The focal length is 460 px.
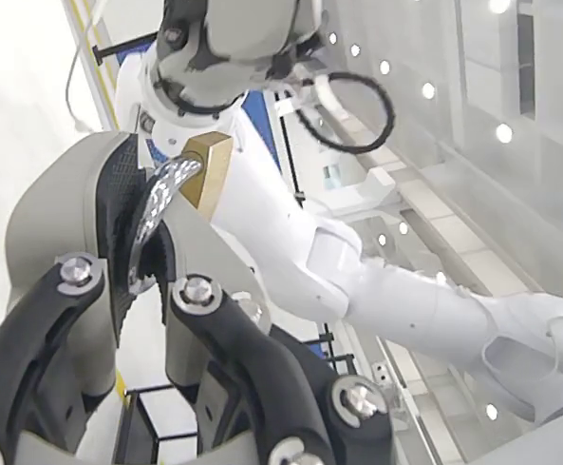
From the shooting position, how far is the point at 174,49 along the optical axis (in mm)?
234

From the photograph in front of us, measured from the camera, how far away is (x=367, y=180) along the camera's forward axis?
27.605ft

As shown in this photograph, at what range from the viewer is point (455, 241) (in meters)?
9.153

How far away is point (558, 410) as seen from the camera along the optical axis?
1.850 feet

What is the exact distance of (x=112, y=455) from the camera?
195.9 centimetres

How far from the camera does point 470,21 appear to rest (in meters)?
8.956

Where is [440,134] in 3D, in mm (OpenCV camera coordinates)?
(3065, -1958, 9898)

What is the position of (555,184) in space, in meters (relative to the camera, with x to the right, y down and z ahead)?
(4.569, -0.844, 8.984)

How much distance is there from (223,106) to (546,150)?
977.4cm

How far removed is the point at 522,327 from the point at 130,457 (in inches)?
76.75

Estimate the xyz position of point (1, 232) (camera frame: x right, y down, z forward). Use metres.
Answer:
(-0.215, 0.004, 0.316)

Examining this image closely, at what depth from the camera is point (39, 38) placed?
446 mm

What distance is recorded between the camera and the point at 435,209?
929.2 centimetres

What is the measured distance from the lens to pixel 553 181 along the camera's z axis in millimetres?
8986
